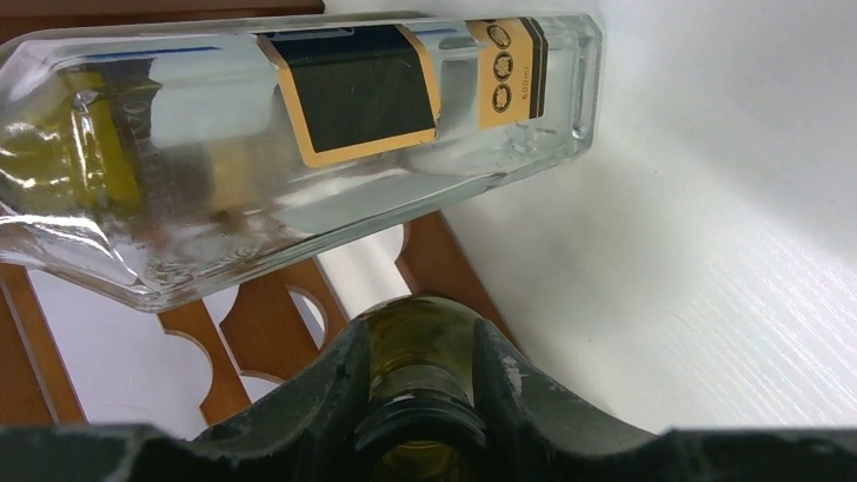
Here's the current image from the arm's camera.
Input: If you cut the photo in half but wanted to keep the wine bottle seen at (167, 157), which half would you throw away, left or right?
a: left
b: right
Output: b: right
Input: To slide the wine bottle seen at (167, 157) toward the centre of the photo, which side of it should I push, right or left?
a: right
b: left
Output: b: left
